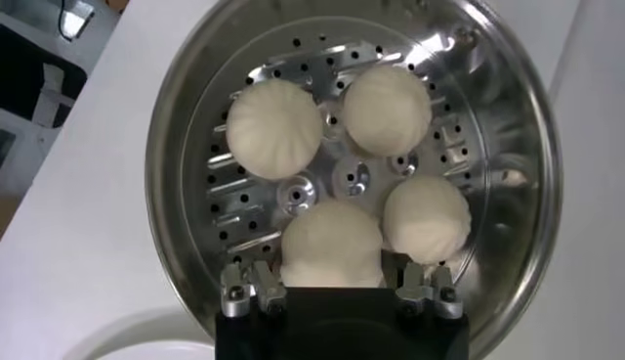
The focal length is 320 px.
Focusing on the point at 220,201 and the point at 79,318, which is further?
the point at 79,318

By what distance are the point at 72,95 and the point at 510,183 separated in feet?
3.200

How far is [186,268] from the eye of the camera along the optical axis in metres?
0.199

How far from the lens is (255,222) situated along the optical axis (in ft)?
0.872

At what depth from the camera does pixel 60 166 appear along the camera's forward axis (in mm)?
367

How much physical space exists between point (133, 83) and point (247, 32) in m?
0.224

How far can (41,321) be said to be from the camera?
35.4 cm

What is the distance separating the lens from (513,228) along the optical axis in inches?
10.29

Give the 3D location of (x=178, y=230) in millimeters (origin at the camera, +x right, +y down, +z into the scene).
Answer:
(-91, 32, 210)

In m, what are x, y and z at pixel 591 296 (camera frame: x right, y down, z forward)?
(0.432, 0.181, 0.498)

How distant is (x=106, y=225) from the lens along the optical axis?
0.373m

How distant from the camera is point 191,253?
0.766ft

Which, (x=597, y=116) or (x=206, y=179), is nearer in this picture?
(x=206, y=179)

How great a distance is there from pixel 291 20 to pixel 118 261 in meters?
0.329

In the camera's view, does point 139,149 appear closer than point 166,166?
No

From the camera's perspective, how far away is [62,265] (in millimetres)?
361

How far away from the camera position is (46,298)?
0.356 meters

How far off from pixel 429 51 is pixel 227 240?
24.6cm

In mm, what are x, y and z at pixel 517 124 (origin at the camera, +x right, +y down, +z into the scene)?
(168, -47, 265)

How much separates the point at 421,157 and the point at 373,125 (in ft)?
0.234

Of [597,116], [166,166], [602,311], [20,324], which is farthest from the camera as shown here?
[602,311]

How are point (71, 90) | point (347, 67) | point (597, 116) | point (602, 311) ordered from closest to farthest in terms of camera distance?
point (347, 67) → point (597, 116) → point (602, 311) → point (71, 90)

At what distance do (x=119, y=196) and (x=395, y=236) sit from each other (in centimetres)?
32.0
